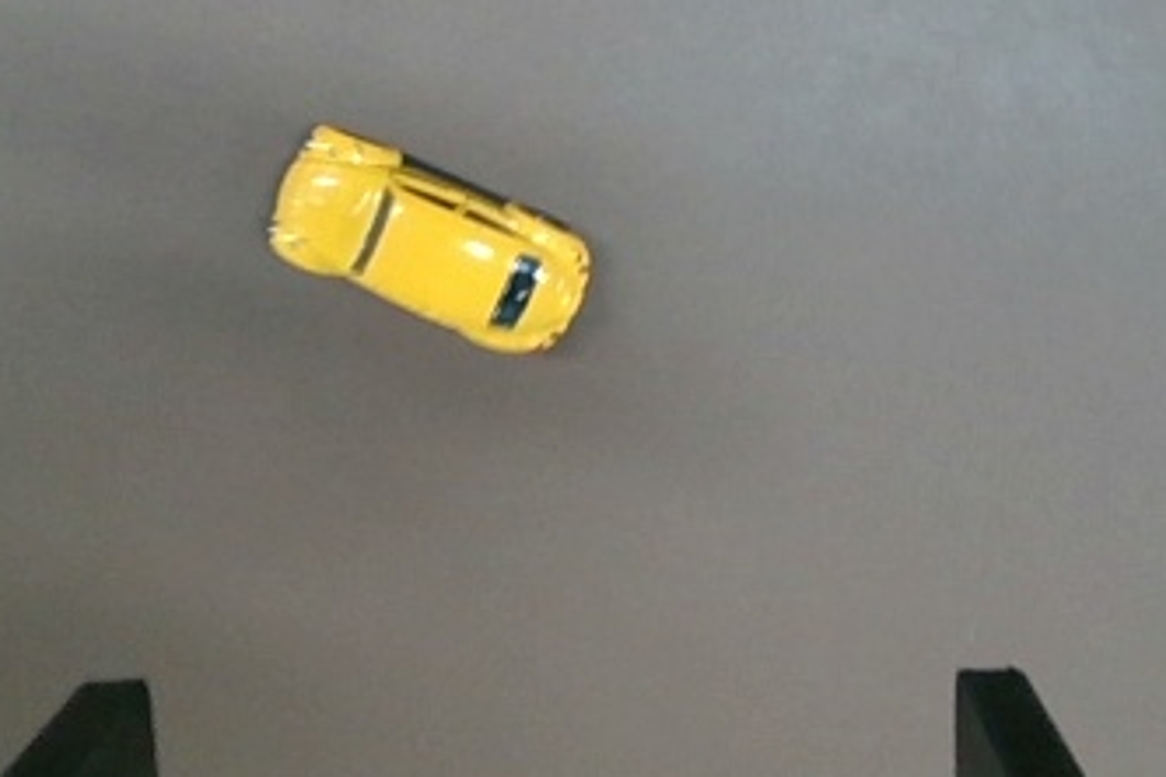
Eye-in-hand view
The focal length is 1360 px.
What's the minimum gripper opening that fits around the yellow beetle car? Use a full sentence. The span of the yellow beetle car from edge to edge is 4.5 centimeters.
The yellow beetle car, length end to end? Use a full sentence. The real-world length of the yellow beetle car comes to approximately 10.5 centimeters.
Checking: how far is the yellow beetle car from my camera right now? Use a full sentence. The distance between the lens and the yellow beetle car is 44.0 centimeters.
